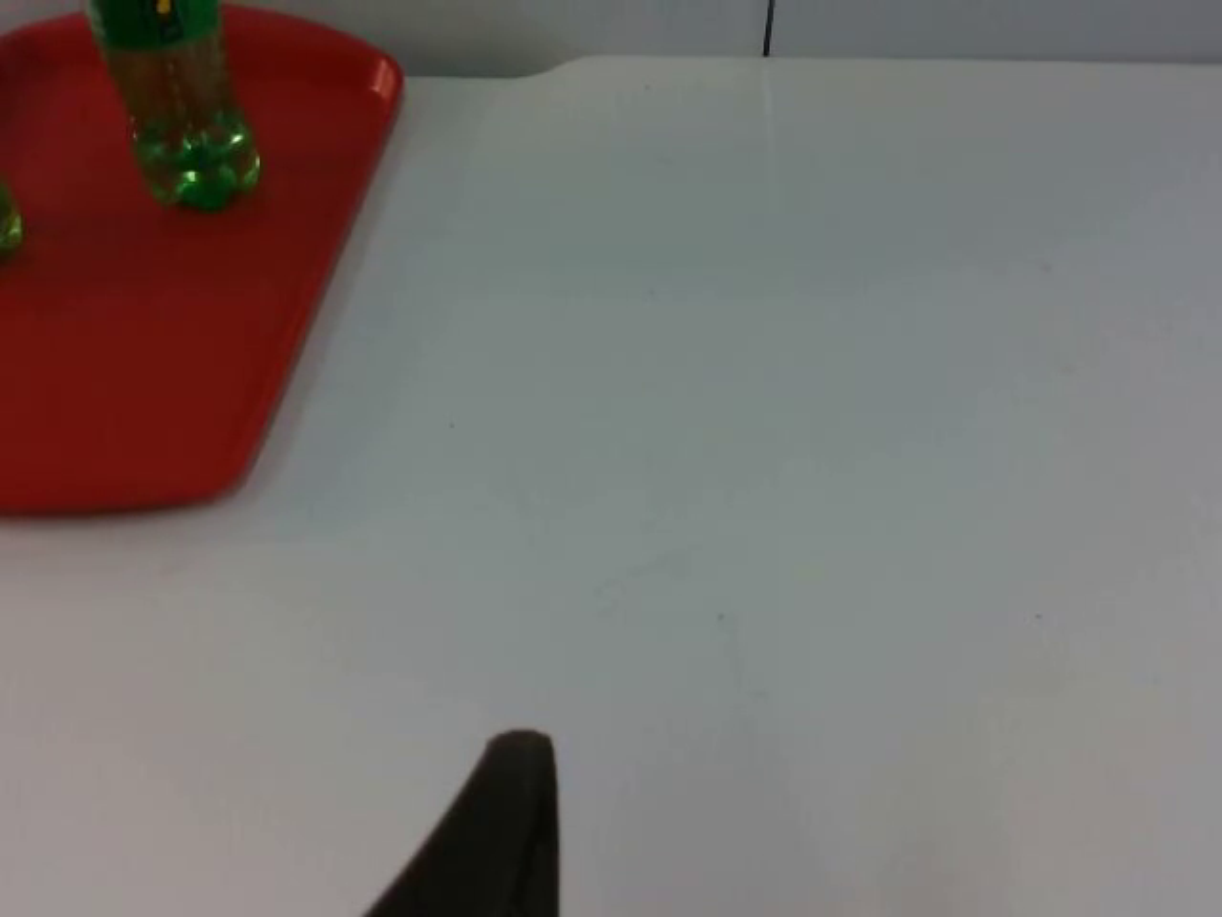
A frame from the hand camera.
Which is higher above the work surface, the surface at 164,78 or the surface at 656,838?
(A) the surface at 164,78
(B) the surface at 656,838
(A)
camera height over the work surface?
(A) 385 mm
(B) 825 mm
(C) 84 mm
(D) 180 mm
(A)
